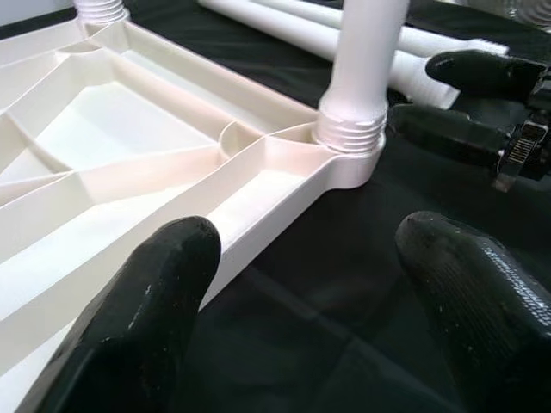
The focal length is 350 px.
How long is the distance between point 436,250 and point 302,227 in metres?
0.168

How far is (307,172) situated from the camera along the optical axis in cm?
24.3

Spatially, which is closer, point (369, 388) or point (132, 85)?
point (369, 388)

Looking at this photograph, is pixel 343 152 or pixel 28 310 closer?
pixel 28 310

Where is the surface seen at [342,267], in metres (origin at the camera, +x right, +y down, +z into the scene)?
(0.042, 0.040, 0.229)

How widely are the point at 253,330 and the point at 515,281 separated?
16.0 centimetres

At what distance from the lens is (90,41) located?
33.0 centimetres

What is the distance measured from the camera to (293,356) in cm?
19.4

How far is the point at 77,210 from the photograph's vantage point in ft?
0.713

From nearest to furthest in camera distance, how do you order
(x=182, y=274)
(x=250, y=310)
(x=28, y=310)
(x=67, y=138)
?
(x=182, y=274) < (x=28, y=310) < (x=250, y=310) < (x=67, y=138)

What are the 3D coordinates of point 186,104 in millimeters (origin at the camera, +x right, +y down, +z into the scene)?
(-72, -80, 279)

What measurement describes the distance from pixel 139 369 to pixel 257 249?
15.6cm

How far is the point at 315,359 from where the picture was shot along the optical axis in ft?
0.635

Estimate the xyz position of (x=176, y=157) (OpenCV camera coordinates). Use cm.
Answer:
(-6.7, -3.2, 23.8)

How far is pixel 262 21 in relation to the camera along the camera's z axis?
416 mm

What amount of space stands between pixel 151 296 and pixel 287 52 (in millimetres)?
391

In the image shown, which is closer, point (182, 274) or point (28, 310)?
point (182, 274)

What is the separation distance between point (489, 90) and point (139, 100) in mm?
275

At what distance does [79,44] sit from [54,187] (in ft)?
0.631

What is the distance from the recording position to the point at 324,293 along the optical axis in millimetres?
218

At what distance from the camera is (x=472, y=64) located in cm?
23.1

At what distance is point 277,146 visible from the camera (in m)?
0.242

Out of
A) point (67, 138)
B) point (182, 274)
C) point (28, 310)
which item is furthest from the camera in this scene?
point (67, 138)
